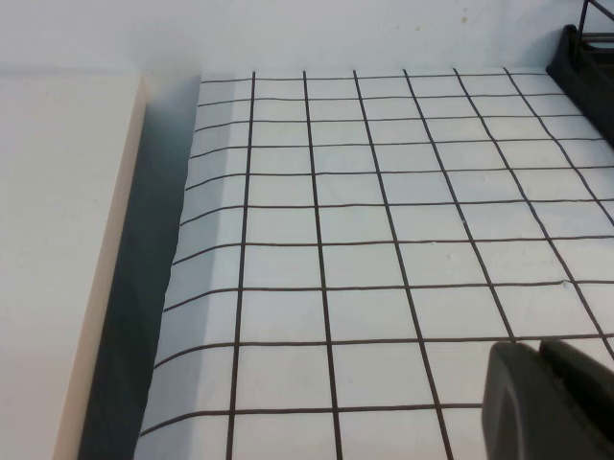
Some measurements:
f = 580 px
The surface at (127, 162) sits 18.9 inches from the camera.
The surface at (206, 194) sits 18.1 inches from the camera.
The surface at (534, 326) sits 14.8 inches from the camera.
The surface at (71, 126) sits 19.7 inches from the camera.
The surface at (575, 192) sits 18.9 inches from the camera.
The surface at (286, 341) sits 14.0 inches from the camera.
